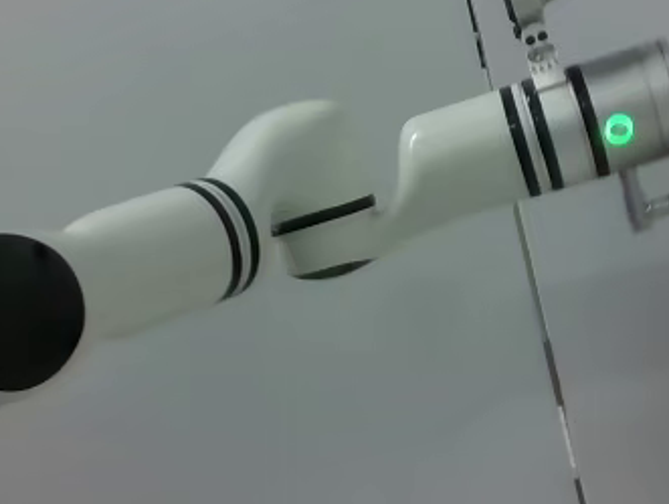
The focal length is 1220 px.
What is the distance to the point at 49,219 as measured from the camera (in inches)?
31.60

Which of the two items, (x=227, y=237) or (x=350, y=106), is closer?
(x=227, y=237)

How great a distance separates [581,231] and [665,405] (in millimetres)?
121

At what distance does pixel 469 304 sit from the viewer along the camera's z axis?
2.583 ft

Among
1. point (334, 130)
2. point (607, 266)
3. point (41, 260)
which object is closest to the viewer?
point (41, 260)

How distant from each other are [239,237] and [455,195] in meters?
0.105

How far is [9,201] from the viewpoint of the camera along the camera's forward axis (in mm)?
805

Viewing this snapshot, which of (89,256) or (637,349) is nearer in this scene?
(89,256)

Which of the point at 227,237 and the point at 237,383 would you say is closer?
the point at 227,237

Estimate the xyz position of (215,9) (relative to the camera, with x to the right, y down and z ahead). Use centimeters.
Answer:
(-7.7, -15.8, 79.0)

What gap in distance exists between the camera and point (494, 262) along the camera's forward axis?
2.575ft

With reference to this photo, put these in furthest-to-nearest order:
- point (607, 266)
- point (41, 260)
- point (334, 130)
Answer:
1. point (607, 266)
2. point (334, 130)
3. point (41, 260)

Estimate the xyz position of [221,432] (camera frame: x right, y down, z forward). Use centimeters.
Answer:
(-7.4, 11.8, 80.7)

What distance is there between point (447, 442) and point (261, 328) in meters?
0.140

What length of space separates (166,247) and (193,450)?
0.357 meters

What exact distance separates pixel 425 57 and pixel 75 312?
1.312 feet

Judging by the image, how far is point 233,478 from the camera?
806 millimetres

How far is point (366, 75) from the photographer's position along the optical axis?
0.784 meters

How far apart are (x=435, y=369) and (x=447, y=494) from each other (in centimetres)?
8.0

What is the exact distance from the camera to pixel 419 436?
0.793 meters

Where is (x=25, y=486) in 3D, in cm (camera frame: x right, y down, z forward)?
(-20.6, 15.6, 82.4)

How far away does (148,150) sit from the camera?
2.612 ft

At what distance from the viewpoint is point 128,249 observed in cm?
46.8
